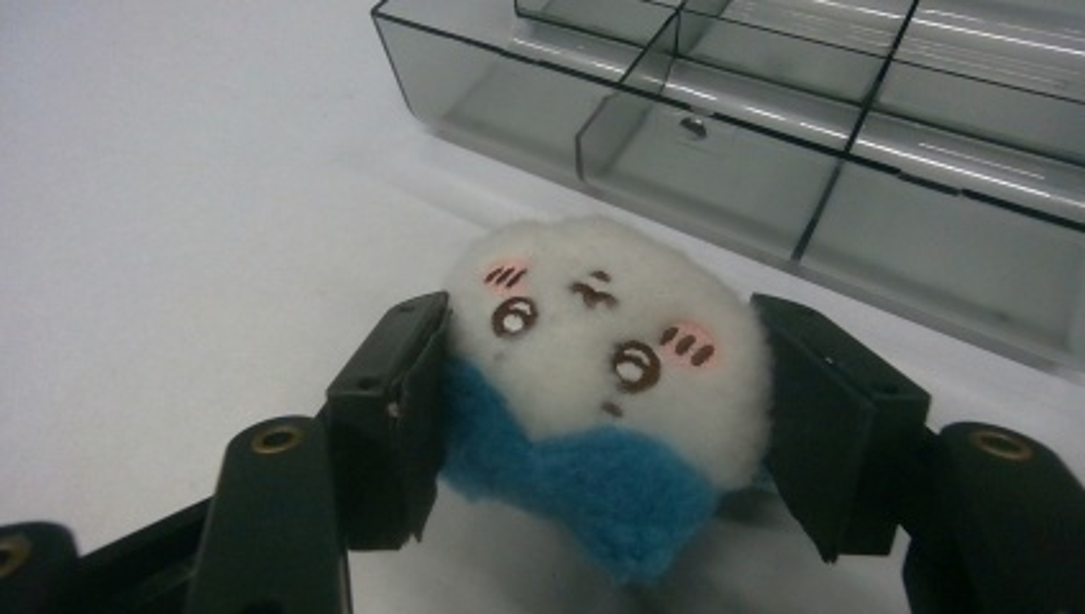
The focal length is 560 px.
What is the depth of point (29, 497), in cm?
13.2
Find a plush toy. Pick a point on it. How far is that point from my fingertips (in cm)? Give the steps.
Where the fingertips would meet: at (585, 339), depth ≈ 11.2 cm
Plush toy: at (607, 377), depth ≈ 7.2 cm
Forward = object depth - fingertip depth = 7.2 - 11.2 = -4.0 cm
Right of the fingertips ≈ 0.0 cm
Down from the fingertips ≈ 0.3 cm
Distance = √(forward² + right² + down²) = √((-4.0)² + 0.0² + 0.3²) = 4.0 cm
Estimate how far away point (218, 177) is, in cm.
18.3
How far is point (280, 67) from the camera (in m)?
0.212
